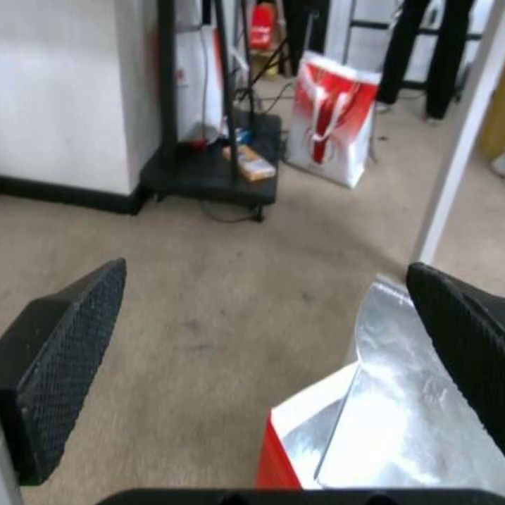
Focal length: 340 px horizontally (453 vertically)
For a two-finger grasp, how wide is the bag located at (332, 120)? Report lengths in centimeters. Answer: It's about 28.4 cm across.
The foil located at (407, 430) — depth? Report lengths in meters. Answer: I'd say 0.369 m.
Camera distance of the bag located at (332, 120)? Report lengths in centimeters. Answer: Maybe 119.7 cm.
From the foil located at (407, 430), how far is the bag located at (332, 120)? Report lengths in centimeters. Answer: Roughly 97.9 cm.
